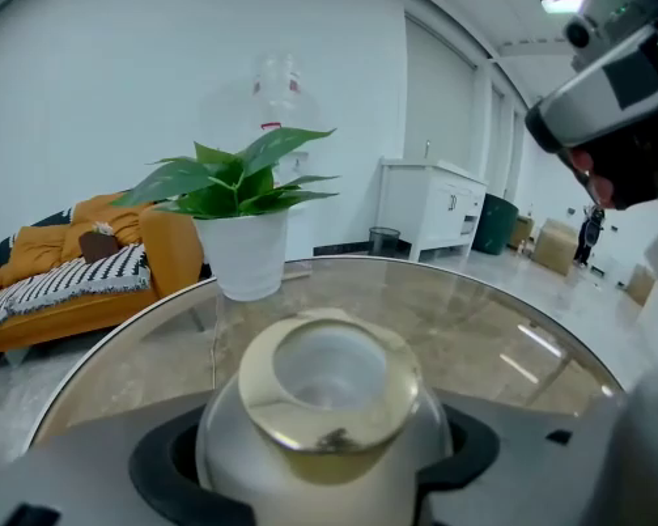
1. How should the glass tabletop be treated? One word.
Gently
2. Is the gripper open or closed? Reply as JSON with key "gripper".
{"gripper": "closed"}
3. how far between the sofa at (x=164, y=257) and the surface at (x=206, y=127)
~0.92 meters
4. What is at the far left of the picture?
An orange sofa
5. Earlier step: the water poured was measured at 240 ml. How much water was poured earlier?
The water poured earlier measured 240 ml.
